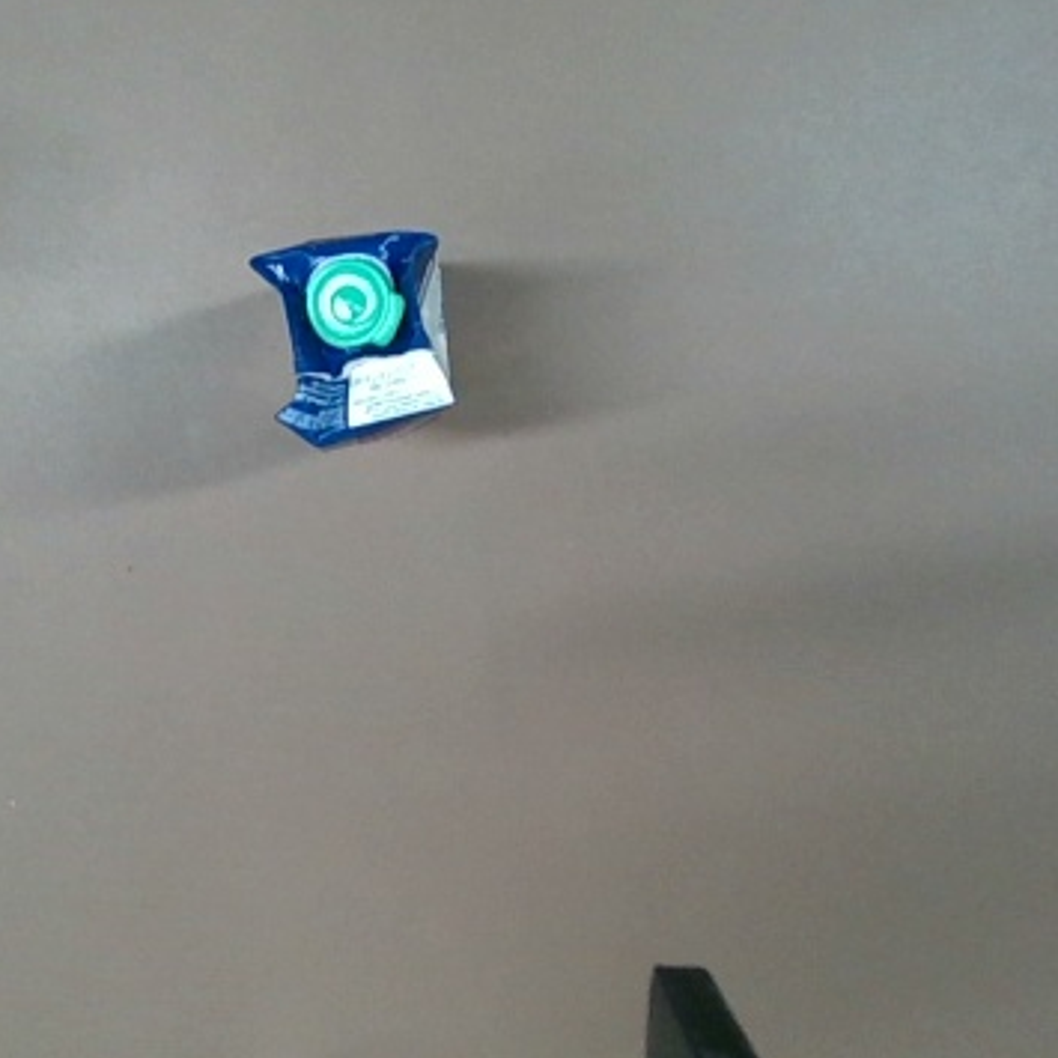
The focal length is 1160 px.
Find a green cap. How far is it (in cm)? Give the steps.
Position in the image: (356, 311)
Endpoints: (308, 302), (403, 302)
Apparent size = 403 - 308 = 95 px
Physical size ≈ 3.4 cm
Distance = focal length · physical size / apparent size = 1160 · 3.4 / 95 = 41.5 cm
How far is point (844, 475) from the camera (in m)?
0.614
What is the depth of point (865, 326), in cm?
59.8
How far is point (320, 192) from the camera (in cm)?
58.7
